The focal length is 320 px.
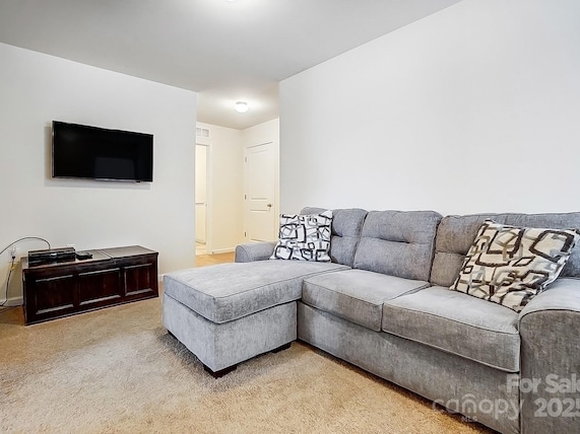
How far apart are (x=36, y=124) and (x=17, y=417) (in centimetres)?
267

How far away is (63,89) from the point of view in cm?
315

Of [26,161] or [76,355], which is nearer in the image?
[76,355]

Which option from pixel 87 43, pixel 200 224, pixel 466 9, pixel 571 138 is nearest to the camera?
pixel 571 138

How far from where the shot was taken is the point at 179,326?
2.08 meters

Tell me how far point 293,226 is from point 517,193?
164 cm

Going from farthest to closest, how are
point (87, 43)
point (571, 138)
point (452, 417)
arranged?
point (87, 43)
point (571, 138)
point (452, 417)

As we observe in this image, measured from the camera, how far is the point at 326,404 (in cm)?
156

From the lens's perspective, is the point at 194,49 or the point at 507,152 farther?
the point at 194,49

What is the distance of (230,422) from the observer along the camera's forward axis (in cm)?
143

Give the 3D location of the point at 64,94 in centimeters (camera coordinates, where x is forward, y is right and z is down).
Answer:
(316, -226, -123)

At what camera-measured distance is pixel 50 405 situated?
1.53m

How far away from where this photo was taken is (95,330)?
8.00 feet

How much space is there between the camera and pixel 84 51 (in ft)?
9.79

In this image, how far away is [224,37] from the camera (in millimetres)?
2734

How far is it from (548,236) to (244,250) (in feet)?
6.70

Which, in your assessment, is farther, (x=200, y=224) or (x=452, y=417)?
(x=200, y=224)

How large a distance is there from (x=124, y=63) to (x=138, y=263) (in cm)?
206

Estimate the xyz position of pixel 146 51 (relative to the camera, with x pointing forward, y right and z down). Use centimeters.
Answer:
(299, -136, -157)

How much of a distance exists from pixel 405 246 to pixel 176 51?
2.71 meters

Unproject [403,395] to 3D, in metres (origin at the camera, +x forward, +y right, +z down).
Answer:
(1.63, 0.58, 0.92)

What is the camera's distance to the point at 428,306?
1.55 m

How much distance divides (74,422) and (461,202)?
2.61 metres
